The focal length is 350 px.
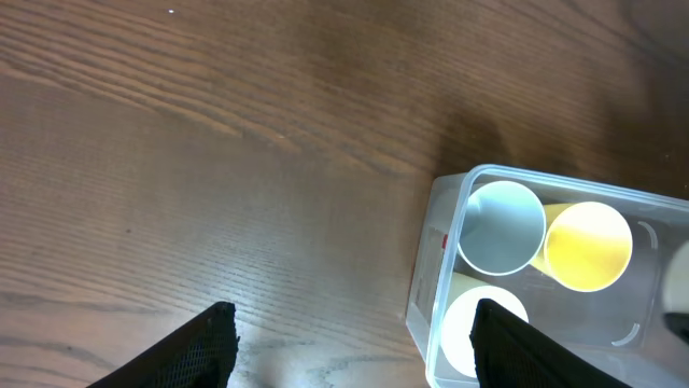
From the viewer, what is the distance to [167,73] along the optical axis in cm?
32.0

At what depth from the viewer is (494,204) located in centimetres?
33.4

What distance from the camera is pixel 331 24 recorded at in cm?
33.7

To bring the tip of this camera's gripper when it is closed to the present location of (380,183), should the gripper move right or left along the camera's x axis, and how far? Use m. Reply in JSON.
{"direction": "right", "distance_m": 0.035}

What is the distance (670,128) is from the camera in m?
0.397

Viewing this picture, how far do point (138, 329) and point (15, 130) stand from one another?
209 millimetres

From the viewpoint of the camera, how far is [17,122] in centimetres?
30.6

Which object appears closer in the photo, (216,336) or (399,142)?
(216,336)

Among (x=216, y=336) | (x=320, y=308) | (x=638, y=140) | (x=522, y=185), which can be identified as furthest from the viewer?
(x=638, y=140)

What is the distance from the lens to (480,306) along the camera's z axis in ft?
0.297

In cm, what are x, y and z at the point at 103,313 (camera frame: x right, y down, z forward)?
(-23.0, 11.2, 32.7)

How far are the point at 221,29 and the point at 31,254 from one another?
0.882 ft

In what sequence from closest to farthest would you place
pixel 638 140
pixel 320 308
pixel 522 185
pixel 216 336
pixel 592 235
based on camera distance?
pixel 216 336 → pixel 522 185 → pixel 592 235 → pixel 320 308 → pixel 638 140

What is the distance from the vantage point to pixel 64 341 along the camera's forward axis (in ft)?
1.062

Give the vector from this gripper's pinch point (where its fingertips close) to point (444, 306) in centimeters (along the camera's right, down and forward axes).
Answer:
(7.6, 5.3, 17.5)

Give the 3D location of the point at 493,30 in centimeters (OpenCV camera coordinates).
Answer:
(15.2, -17.0, 36.0)

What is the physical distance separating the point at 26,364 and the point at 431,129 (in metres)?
0.444

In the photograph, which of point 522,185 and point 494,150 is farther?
point 494,150

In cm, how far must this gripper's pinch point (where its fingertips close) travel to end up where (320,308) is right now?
27.4

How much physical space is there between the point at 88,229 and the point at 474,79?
40.2cm

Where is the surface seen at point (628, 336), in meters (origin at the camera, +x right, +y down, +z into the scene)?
(0.332, 0.168, 0.408)

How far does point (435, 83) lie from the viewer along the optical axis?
1.166ft

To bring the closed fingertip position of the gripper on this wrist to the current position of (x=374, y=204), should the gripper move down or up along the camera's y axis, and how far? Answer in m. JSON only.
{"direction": "up", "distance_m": 0.024}

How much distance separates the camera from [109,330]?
32.8 centimetres

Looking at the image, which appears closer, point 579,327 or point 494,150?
point 494,150

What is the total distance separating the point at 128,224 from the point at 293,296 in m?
0.170

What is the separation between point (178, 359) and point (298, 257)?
0.936 feet
